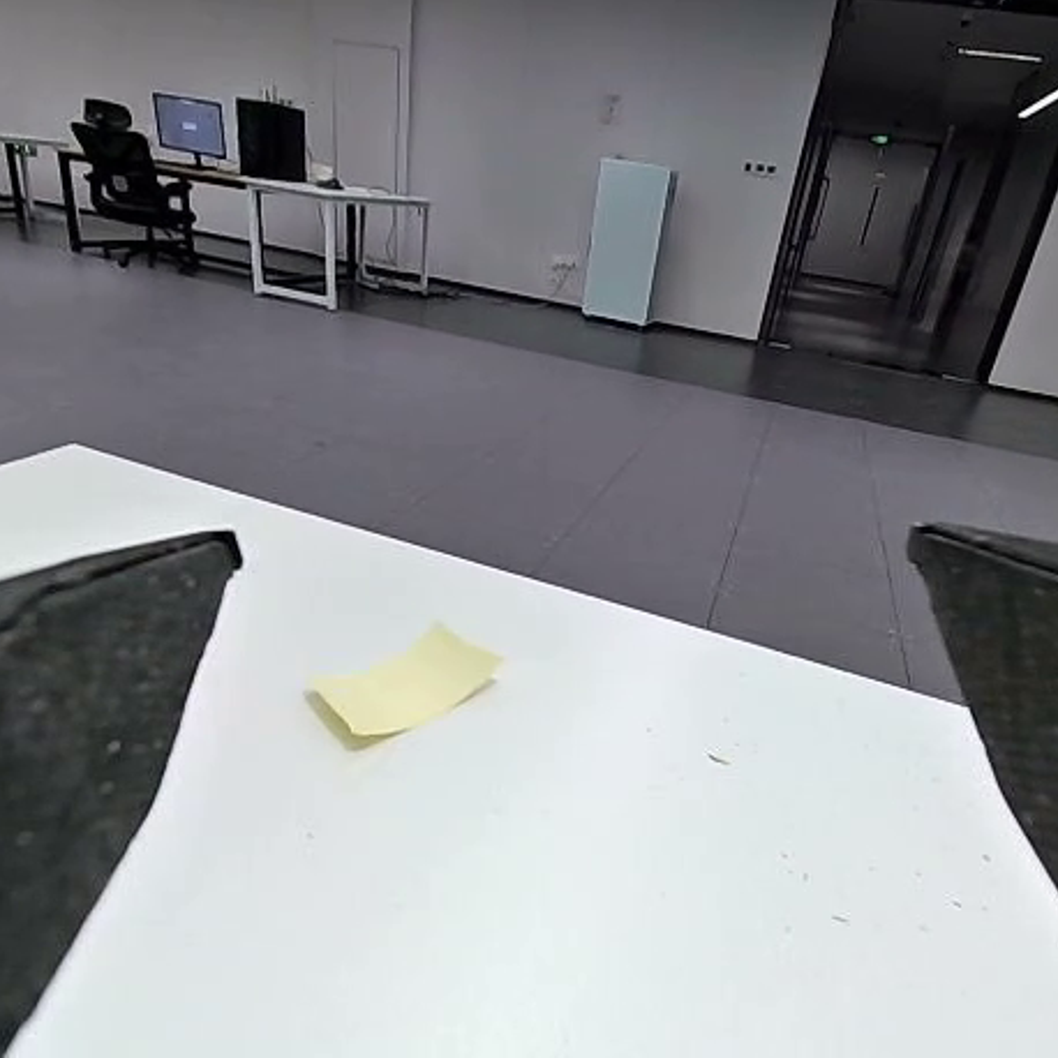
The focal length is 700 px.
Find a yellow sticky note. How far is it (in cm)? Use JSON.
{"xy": [405, 677], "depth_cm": 36.2}
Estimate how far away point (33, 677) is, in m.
0.063
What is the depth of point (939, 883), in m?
0.295
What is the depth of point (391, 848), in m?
0.272
